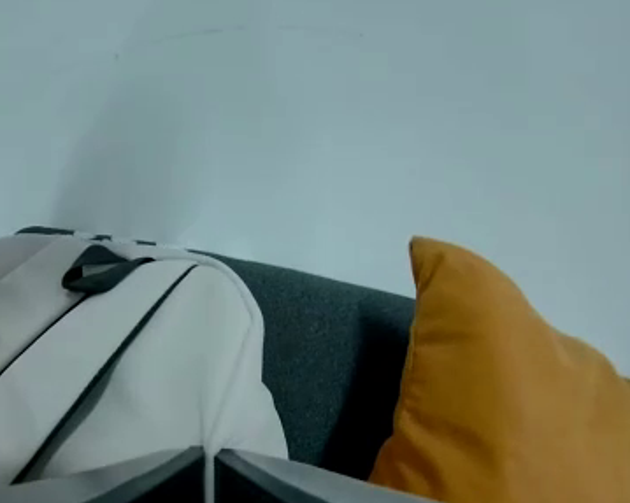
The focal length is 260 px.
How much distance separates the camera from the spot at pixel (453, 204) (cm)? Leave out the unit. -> 30.6
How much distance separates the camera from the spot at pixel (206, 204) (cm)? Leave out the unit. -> 29.6
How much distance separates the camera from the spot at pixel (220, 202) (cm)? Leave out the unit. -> 29.7
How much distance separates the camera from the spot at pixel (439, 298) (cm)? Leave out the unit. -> 15.6
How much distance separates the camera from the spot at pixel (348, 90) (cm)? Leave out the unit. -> 30.0
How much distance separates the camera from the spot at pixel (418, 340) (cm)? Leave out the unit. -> 16.3
